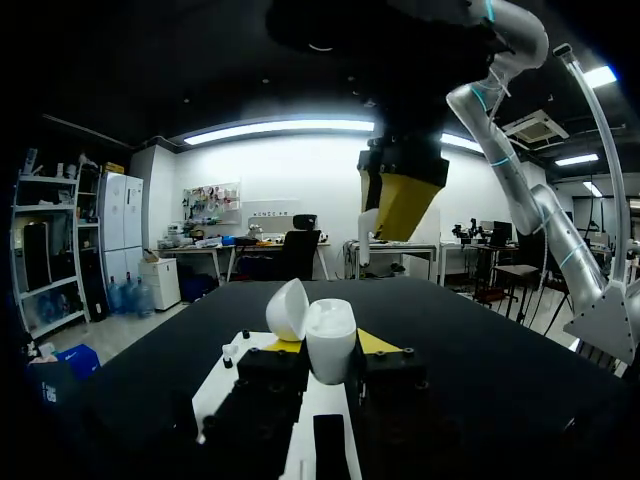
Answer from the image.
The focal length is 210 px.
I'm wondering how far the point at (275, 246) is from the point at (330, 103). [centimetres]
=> 228.9cm
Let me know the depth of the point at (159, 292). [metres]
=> 1.868m
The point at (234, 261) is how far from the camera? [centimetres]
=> 267.4cm
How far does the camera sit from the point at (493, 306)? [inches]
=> 86.7in
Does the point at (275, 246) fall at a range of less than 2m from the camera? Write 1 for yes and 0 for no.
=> 0
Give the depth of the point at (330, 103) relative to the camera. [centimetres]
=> 263.4cm
